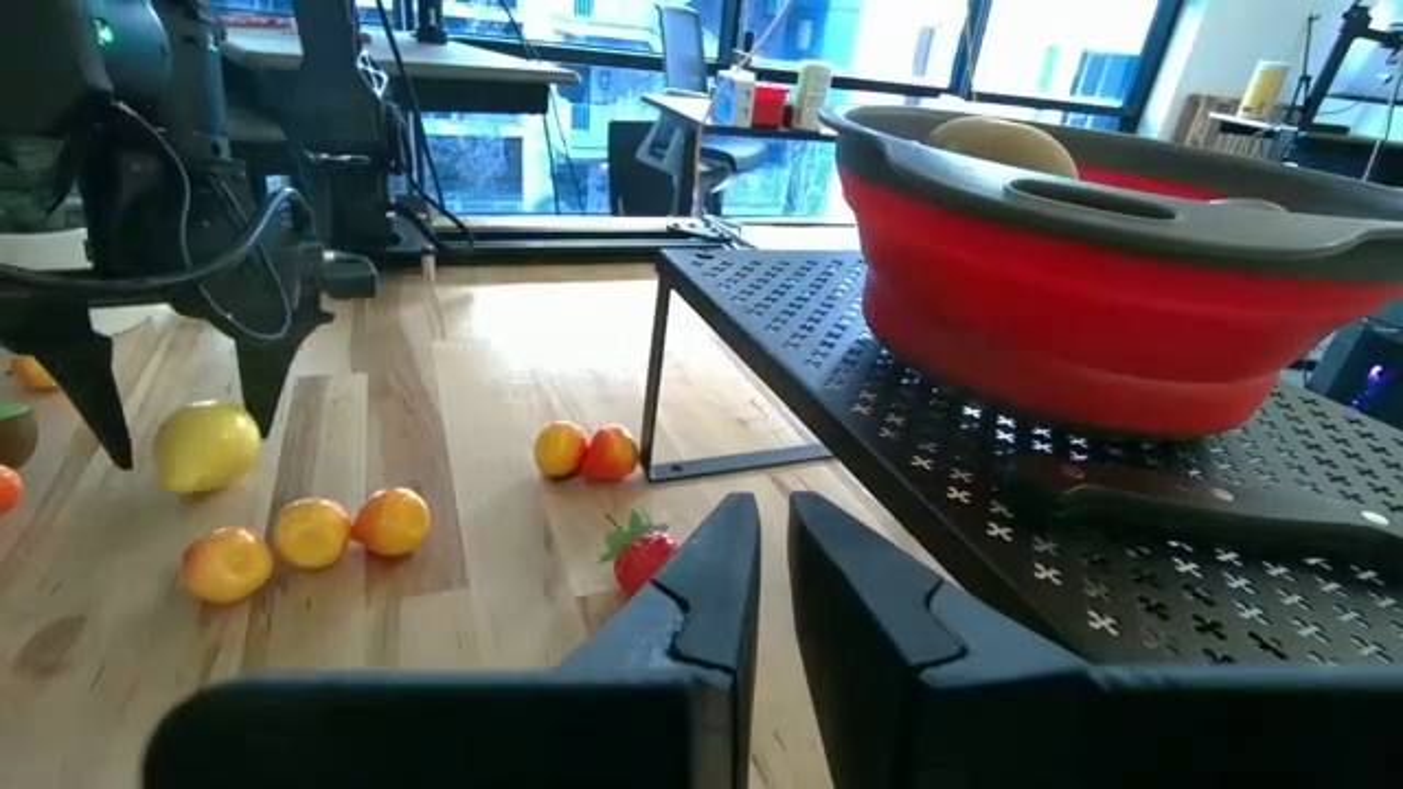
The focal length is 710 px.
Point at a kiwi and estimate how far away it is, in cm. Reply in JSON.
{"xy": [1000, 141], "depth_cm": 26.5}
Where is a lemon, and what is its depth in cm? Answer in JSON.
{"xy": [207, 437], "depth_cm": 34.3}
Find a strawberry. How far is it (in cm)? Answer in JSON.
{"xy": [641, 546], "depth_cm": 32.2}
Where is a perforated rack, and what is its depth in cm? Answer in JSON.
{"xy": [1143, 599], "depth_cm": 15.8}
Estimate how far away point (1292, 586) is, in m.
0.17
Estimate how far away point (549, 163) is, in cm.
352.6
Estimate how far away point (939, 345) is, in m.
0.23
